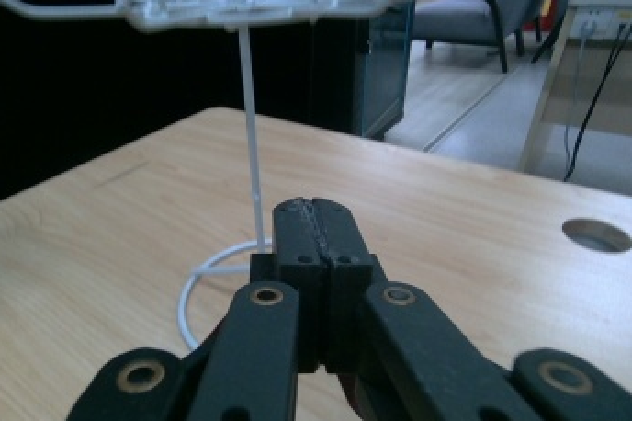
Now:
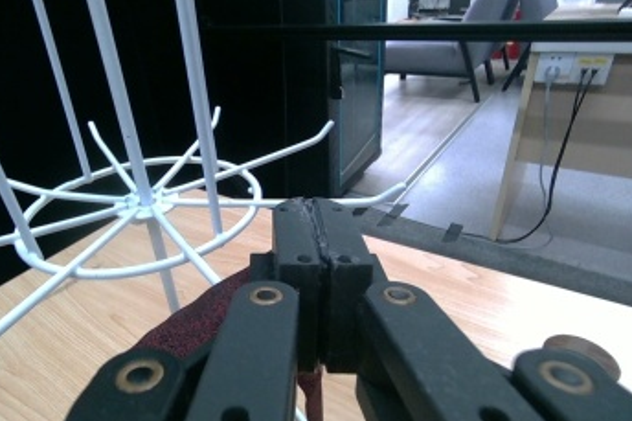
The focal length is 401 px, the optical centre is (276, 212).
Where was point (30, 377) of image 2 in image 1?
[95, 237]
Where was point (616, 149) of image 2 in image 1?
out of view
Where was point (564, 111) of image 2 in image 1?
[597, 69]
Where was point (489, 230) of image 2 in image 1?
hidden
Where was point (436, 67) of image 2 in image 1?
[465, 34]
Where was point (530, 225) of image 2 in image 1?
hidden
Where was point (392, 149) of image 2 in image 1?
[414, 115]
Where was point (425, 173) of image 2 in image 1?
[446, 139]
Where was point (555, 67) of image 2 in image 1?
[592, 21]
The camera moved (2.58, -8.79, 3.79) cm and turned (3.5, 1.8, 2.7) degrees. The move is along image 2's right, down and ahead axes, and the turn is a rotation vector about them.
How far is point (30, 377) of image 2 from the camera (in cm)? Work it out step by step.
In image 1: (95, 237)
Lens distortion: small
Without the rotation = (95, 237) rotated by (-3.5, -1.8, -2.7) degrees = (80, 271)
Shift in y = 271 - 377 = -106 px
Pixels from centre = 271 - 212 = 59 px
Depth = (focal length * move down - pixels from centre * move ahead) / shift = (401 * (-8.79) - 59 * 3.79) / (-106) = (-3524.79 - 223.61) / (-106) = -3748.4 / (-106) = 35.4 cm
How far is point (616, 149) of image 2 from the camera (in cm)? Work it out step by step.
In image 1: out of view, so can't triangulate
Estimated depth ~ 114.6 cm
